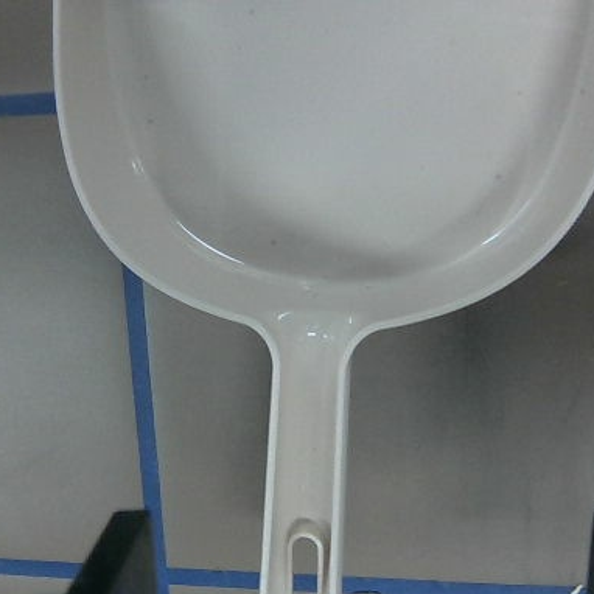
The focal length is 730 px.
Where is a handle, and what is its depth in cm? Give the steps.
Location: (311, 349)
Edge pixels: (266, 490), (343, 492)
Apparent size = sqrt((343 - 266)**2 + (492 - 490)**2) = 77 px
True size ~ 2.9 cm
Distance = focal length * true size / apparent size = 730 * 2.9 / 77 = 27.5 cm
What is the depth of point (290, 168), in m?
0.327
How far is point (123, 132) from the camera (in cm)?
32.7
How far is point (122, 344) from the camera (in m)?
0.357
